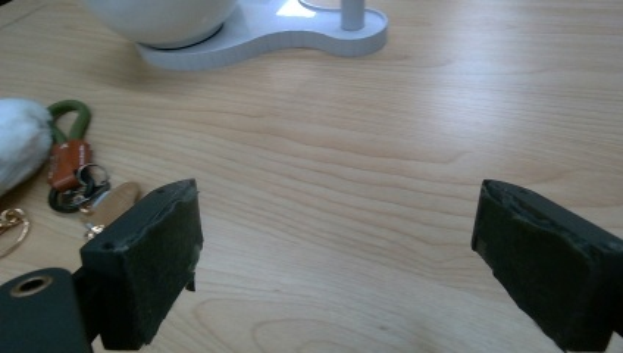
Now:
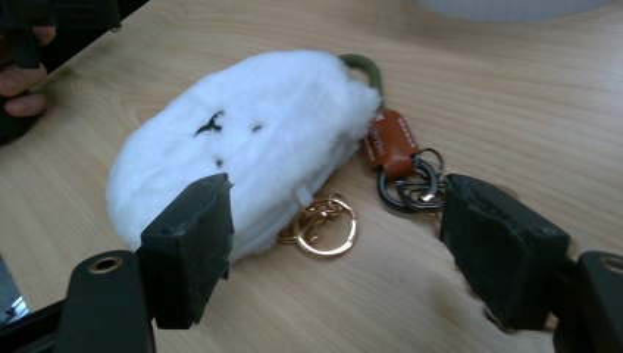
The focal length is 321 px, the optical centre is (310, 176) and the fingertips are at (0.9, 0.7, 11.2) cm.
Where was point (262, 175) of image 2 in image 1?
out of view
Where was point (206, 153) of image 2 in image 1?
out of view
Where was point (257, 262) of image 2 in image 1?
out of view
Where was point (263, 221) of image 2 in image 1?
out of view
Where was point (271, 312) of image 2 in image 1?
out of view
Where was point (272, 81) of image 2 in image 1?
out of view
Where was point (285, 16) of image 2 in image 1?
[34, 71]
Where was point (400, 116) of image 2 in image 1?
[84, 143]
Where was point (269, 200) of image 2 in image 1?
out of view
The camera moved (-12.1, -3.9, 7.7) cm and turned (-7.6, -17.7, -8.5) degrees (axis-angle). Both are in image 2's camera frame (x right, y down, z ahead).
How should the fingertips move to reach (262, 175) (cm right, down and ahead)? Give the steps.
Same point in image 1: out of view, so can't triangulate
Depth ~ 13.8 cm
Right of the camera = (x - centre x) * depth / focal length = (262 - 310) * 13.8 / 321 = -2.1 cm
Down from the camera = (y - centre y) * depth / focal length = (175 - 176) * 13.8 / 321 = 0.0 cm
Offset = (right, down, depth) - fingertips = (-2.1, 0.0, 13.8) - (0.9, 0.7, 11.2) = (-3.0, -0.7, 2.6) cm
Between the fingers? no
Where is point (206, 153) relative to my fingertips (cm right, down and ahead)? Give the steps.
Same point in image 1: out of view, so can't triangulate
Depth ~ 15.9 cm
Right of the camera = (x - centre x) * depth / focal length = (206 - 310) * 15.9 / 321 = -5.2 cm
Down from the camera = (y - centre y) * depth / focal length = (153 - 176) * 15.9 / 321 = -1.1 cm
Offset = (right, down, depth) - fingertips = (-5.2, -1.1, 15.9) - (0.9, 0.7, 11.2) = (-6.1, -1.8, 4.7) cm
Between the fingers? no
